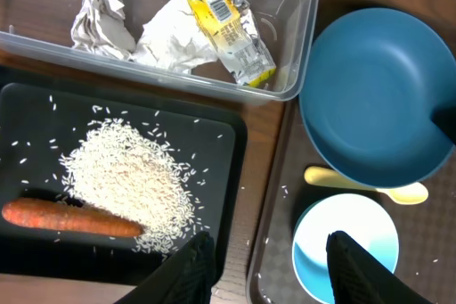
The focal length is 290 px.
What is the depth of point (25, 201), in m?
0.287
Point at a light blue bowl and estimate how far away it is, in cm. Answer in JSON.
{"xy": [348, 213], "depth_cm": 33.9}
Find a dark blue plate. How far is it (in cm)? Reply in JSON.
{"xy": [384, 77], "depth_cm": 37.1}
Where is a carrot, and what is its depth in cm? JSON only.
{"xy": [29, 213], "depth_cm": 28.1}
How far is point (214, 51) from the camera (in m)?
0.326
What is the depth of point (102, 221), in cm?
30.0
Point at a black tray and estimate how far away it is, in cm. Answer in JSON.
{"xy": [86, 258], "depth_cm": 30.5}
